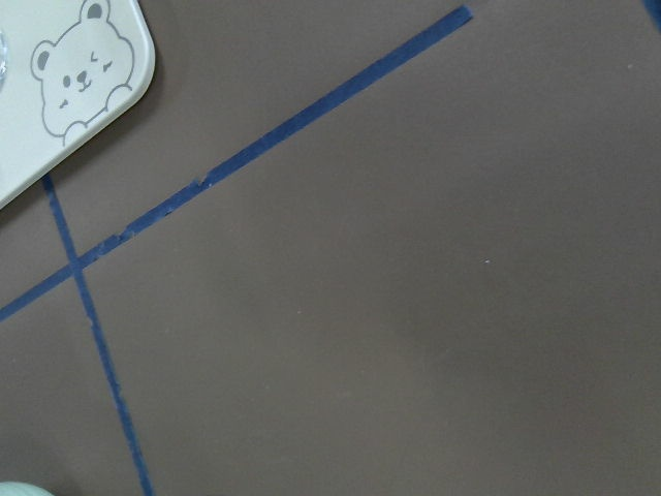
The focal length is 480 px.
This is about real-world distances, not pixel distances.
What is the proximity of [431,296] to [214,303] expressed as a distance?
0.144 metres

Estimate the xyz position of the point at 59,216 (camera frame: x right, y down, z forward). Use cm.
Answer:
(-21.4, -2.4, 37.5)

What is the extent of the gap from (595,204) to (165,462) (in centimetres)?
31.4

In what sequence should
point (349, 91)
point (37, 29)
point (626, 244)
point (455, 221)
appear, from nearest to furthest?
point (626, 244) < point (455, 221) < point (349, 91) < point (37, 29)

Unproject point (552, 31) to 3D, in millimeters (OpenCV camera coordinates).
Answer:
(110, -108, 238)

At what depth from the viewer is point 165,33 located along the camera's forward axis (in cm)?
33.3

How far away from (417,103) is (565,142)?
79mm

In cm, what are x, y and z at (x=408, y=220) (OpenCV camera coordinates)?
(4.3, -1.4, 26.7)

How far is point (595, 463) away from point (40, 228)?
411 mm

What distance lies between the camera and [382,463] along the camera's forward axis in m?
0.272

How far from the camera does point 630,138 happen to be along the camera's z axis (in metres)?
0.225

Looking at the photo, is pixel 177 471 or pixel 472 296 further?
pixel 177 471

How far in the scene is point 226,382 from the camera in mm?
313

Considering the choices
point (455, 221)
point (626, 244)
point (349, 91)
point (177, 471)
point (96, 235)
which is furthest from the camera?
point (96, 235)

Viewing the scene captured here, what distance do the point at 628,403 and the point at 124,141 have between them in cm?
35.1

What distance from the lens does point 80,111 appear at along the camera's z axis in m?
0.363

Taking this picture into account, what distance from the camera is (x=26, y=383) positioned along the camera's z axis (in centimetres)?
39.0

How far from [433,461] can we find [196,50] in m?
0.297

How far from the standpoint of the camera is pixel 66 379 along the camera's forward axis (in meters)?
0.371

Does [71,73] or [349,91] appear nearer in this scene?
[349,91]

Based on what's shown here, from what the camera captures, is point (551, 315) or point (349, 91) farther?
point (349, 91)

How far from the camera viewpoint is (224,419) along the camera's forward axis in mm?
314

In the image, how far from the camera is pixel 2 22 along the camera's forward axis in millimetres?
401
